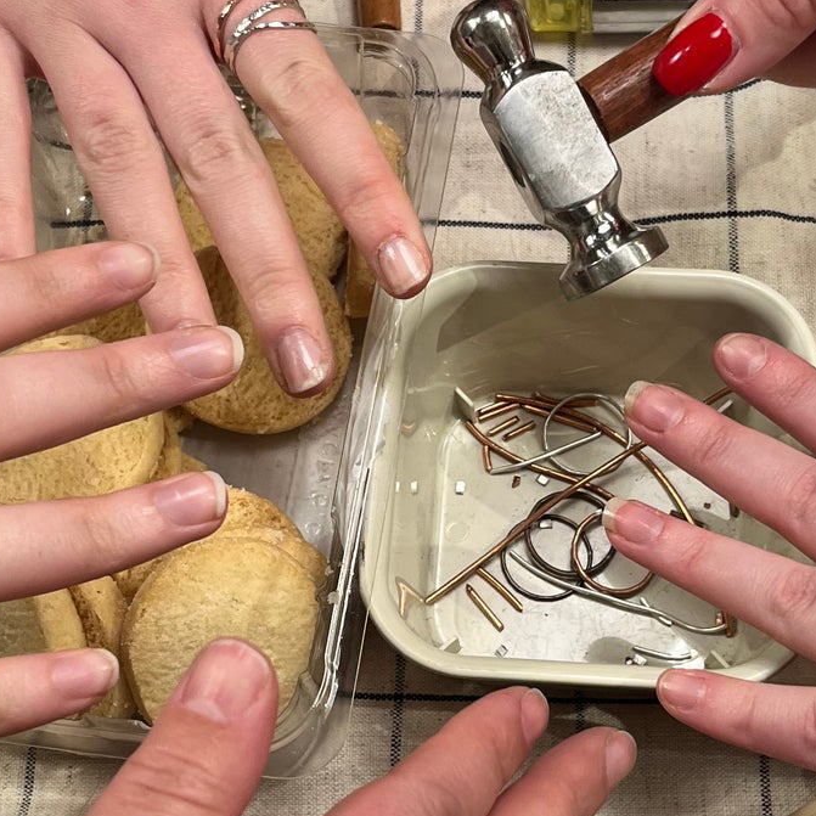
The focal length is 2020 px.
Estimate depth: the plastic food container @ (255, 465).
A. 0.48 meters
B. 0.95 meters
A

